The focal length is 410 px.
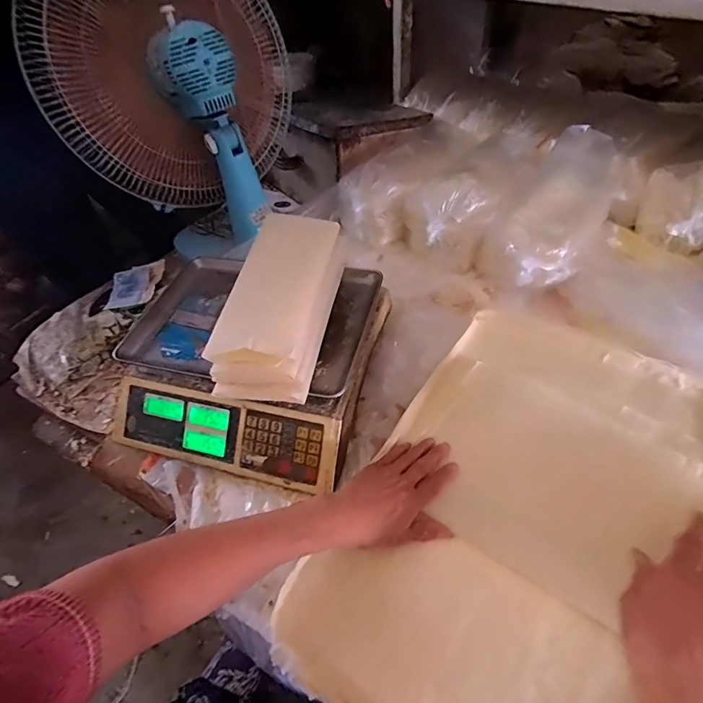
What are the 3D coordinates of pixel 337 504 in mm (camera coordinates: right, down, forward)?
(-14, 151, 405)

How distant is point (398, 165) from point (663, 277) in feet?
1.58

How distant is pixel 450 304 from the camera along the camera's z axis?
67.9cm

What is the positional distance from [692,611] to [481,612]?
16.8 cm

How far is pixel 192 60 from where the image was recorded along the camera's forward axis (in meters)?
0.58

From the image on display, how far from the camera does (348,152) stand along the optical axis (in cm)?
82.5

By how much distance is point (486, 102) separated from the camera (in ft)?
2.96

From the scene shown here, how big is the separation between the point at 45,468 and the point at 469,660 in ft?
4.14

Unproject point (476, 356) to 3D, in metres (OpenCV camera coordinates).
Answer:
(0.173, 0.006, 0.566)

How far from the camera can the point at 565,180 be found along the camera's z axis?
0.73 metres

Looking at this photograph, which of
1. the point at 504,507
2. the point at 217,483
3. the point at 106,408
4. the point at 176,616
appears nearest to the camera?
the point at 176,616

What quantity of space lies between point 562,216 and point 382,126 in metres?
0.40

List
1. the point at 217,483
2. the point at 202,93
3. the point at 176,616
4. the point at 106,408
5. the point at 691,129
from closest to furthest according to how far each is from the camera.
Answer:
the point at 176,616 < the point at 217,483 < the point at 202,93 < the point at 106,408 < the point at 691,129

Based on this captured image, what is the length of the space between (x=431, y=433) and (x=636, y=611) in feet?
0.82

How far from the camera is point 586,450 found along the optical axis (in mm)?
447

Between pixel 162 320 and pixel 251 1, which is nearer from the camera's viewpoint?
pixel 162 320

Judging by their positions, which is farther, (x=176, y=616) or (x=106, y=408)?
(x=106, y=408)

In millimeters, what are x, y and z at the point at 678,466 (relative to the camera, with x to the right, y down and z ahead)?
(350, 123, 440)

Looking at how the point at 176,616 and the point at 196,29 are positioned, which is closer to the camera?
the point at 176,616

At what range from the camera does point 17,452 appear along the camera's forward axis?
3.800ft

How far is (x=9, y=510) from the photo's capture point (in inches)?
44.23

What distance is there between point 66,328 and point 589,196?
99.7 centimetres

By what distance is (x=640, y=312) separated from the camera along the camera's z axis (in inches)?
22.66
